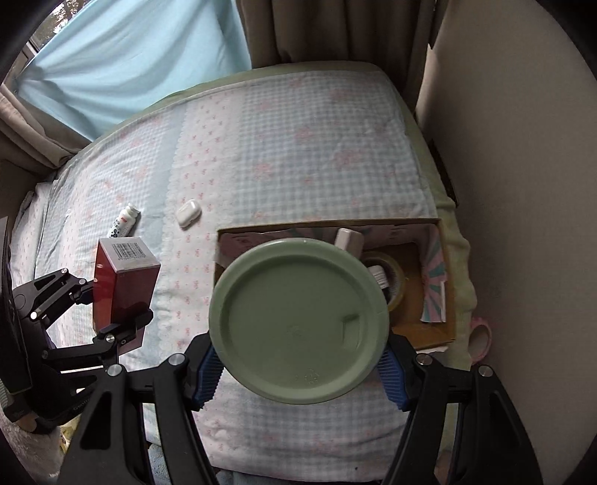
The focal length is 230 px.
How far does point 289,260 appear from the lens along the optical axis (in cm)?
7.9

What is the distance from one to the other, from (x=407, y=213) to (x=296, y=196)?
206mm

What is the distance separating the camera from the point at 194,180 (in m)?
0.455

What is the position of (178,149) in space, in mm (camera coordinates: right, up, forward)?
(-311, 270, 488)

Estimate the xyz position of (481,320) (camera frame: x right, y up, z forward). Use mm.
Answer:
(427, -155, 392)

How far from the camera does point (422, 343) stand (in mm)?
243

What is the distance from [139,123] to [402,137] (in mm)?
799

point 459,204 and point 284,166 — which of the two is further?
point 459,204

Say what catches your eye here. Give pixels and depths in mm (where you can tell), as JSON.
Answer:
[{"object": "open cardboard box", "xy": [428, 328], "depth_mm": 284}, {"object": "bed", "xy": [317, 149], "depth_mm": 430}, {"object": "green-lidded white jar", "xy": [298, 320], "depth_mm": 80}, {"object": "wall", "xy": [522, 186]}, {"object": "pink tape roll", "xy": [479, 335], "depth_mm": 392}]

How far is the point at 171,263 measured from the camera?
422 mm

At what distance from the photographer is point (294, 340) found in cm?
8.1

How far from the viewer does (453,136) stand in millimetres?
486

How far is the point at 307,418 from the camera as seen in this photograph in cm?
31.2

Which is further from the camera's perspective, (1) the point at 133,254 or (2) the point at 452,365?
(2) the point at 452,365

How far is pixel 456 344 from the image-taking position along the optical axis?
1.049 ft

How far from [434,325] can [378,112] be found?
46.3 centimetres

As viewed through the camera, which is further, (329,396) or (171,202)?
(171,202)

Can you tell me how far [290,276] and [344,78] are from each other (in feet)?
2.068
